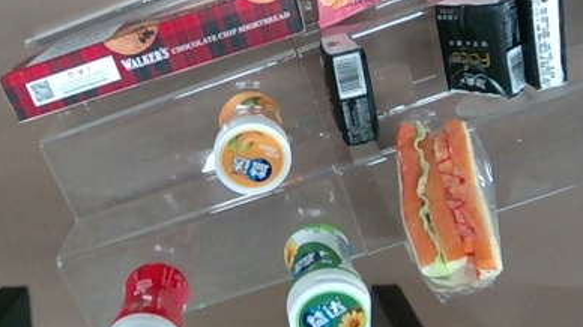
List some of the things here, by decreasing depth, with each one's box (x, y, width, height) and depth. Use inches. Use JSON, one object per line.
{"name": "small black box", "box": [322, 34, 57, 112], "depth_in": 16.6}
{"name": "packaged sandwich", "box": [397, 118, 106, 180], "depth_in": 14.6}

